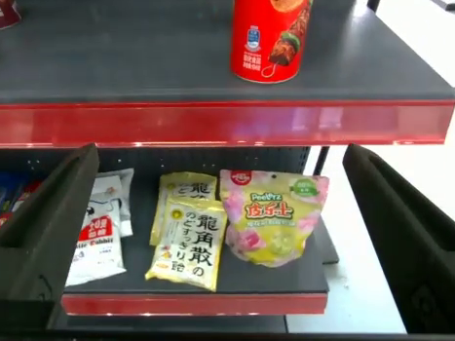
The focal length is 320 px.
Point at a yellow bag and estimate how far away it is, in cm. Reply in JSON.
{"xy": [186, 258], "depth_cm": 60.5}
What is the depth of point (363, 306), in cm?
114.1
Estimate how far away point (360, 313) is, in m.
1.13
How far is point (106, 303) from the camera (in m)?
0.60
